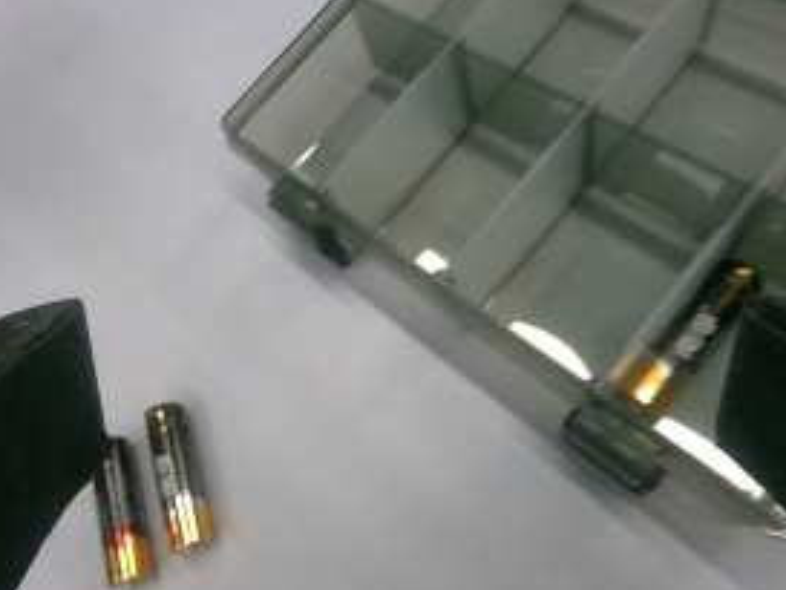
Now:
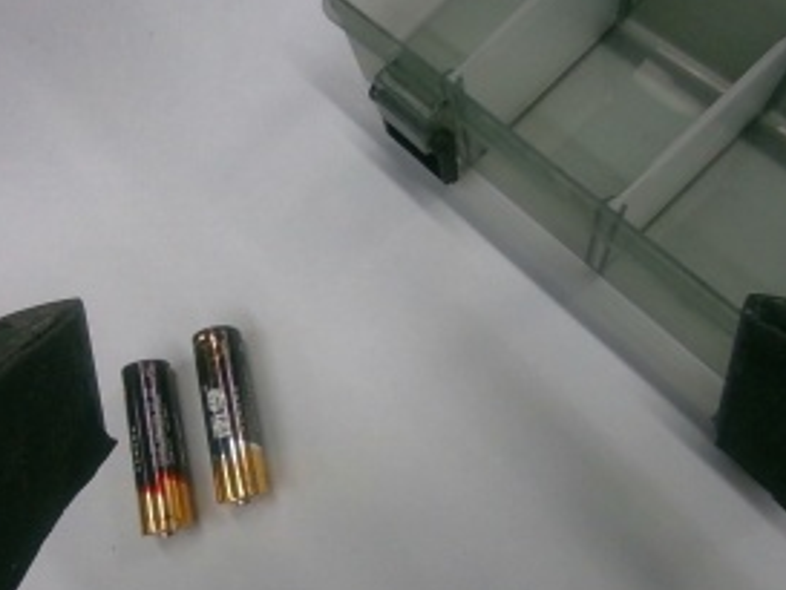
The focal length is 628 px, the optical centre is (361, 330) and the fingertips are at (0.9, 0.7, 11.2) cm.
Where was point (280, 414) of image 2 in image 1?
[220, 473]
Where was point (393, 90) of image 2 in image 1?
[282, 203]
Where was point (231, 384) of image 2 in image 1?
[178, 450]
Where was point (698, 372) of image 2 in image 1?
[549, 401]
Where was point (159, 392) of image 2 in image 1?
[120, 464]
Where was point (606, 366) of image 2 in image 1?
[479, 404]
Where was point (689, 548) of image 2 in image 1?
[559, 550]
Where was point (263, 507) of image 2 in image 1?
[210, 553]
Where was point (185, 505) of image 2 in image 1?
[144, 557]
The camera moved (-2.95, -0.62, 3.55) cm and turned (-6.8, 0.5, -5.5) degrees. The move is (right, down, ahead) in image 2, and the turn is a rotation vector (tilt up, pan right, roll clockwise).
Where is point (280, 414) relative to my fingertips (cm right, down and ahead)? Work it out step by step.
Same point in image 1: (220, 473)
Lens distortion: small
With the camera's turn undone = (220, 473) rotated by (6.8, -0.5, 5.5) degrees = (208, 383)
Disparity in x = 208 - 280 = -72 px
Pixels from centre = 208 - 361 = -153 px
Depth = (focal length * move right - pixels from centre * move ahead) / disparity = (628 * (-2.95) - (-153) * 3.55) / (-72) = (-1852.6 - (-543.15)) / (-72) = -1309.45 / (-72) = 18.2 cm
Right of the camera = (x - centre x) * depth / focal length = (280 - 361) * 18.2 / 628 = -2.3 cm
Down from the camera = (y - centre y) * depth / focal length = (414 - 330) * 18.2 / 628 = 2.4 cm
From the fingertips = (right, down, depth) - fingertips = (-2.3, 2.4, 18.2) - (0.9, 0.7, 11.2) = (-3.2, 1.7, 7.0) cm
Between the fingers? no
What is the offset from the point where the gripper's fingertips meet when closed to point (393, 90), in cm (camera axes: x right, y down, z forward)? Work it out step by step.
Same point in image 1: (282, 203)
Lens distortion: small
With the camera's turn undone = (282, 203) rotated by (6.8, -0.5, 5.5) degrees = (290, 115)
Disparity in x = 290 - 393 = -103 px
Pixels from centre = 290 - 361 = -71 px
Depth = (focal length * move right - pixels from centre * move ahead) / disparity = (628 * (-2.95) - (-71) * 3.55) / (-103) = (-1852.6 - (-252.05)) / (-103) = -1600.55 / (-103) = 15.5 cm
Right of the camera = (x - centre x) * depth / focal length = (393 - 361) * 15.5 / 628 = 0.8 cm
Down from the camera = (y - centre y) * depth / focal length = (90 - 330) * 15.5 / 628 = -5.9 cm
From the fingertips = (right, down, depth) - fingertips = (0.8, -5.9, 15.5) - (0.9, 0.7, 11.2) = (-0.1, -6.6, 4.3) cm
Between the fingers? no
